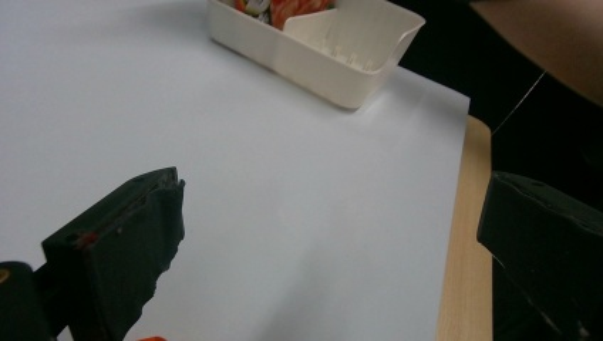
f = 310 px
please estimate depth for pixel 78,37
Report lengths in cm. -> Approx. 31 centimeters
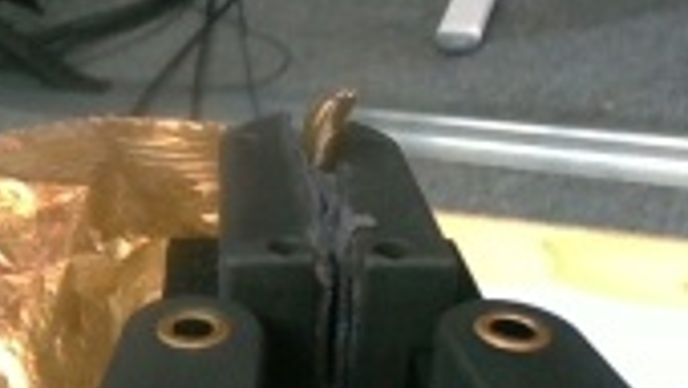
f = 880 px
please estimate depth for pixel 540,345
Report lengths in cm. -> Approx. 7 centimeters
